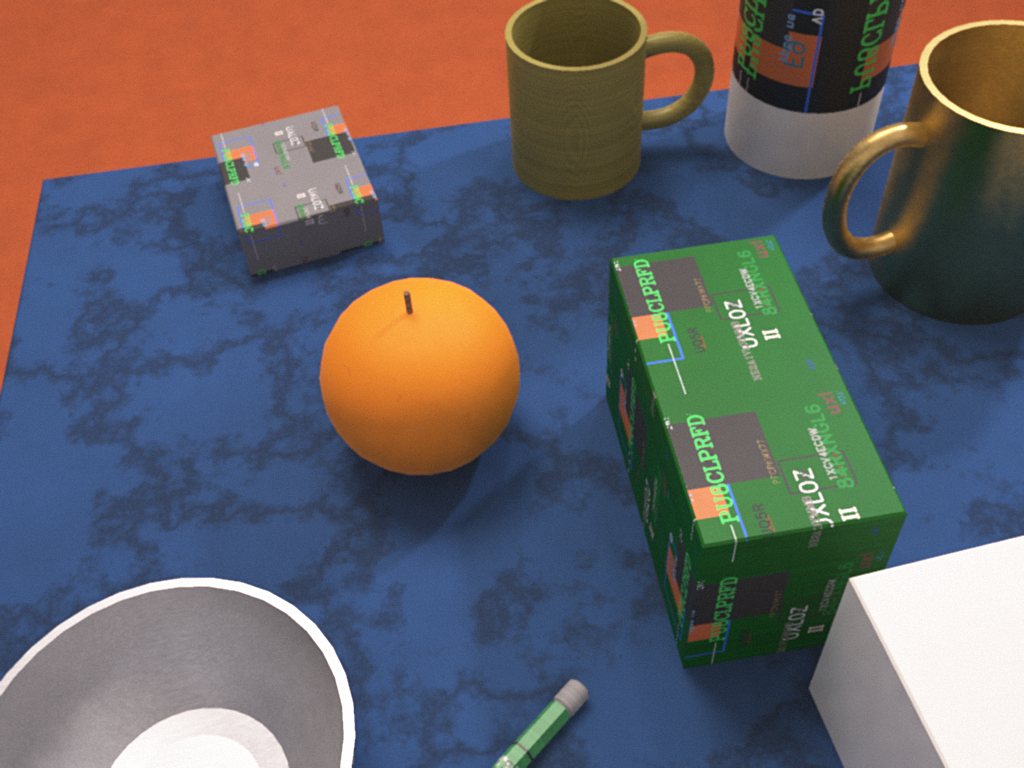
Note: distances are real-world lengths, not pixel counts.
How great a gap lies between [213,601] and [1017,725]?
25.0 cm

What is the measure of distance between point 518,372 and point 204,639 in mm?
152

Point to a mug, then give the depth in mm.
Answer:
(588,105), 511 mm

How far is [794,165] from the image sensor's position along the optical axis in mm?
551

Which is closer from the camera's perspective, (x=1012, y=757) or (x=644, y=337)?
(x=1012, y=757)

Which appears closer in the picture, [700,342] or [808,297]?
[700,342]

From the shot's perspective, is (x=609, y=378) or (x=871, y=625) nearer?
(x=871, y=625)

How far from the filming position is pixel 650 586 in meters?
0.409

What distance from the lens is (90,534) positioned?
1.430 feet

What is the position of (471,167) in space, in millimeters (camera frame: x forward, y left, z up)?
(576, 21, 114)

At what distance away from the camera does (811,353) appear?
1.219 feet

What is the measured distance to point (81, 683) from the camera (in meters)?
0.367

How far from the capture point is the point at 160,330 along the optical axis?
1.667ft

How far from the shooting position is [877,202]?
543 millimetres

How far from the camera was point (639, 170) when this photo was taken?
0.567m

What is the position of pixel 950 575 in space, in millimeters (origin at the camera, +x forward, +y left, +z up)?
(321, -129, -56)

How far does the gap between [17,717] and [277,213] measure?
255mm

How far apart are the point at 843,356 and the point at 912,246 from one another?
56 mm
